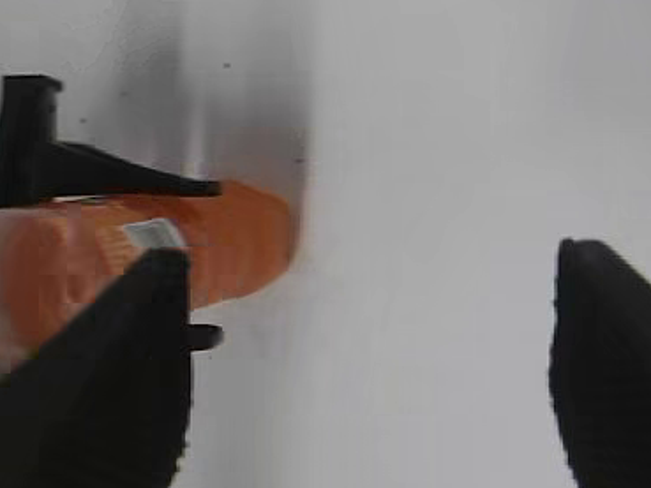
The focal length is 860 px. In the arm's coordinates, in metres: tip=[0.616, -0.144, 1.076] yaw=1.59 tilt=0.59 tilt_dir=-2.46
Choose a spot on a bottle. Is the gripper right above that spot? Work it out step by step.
Bottle: pixel (112, 252)
Where the gripper would land: (603, 200)
Error right in the image: about -0.143 m
Error up in the image: about -0.011 m
Image right, in the arm's axes = (cos(yaw), sin(yaw)) = (cos(1.59), sin(1.59)) = (-0.019, 1.000)
Image up, in the arm's axes = (-sin(yaw), cos(yaw)) = (-1.000, -0.019)
Move = error right * image right + error up * image up = -0.143 * (-0.019, 1.000) + (-0.011) * (-1.000, -0.019) = (0.014, -0.143) m
Goal = tip + move = (0.616, -0.144) + (0.014, -0.143) = (0.630, -0.287) m
Length of the move = sqrt(0.014^2 + (-0.143)^2) = 0.144 m
Lined up (within 0.02 m)? 0.144 >= 0.02, so no
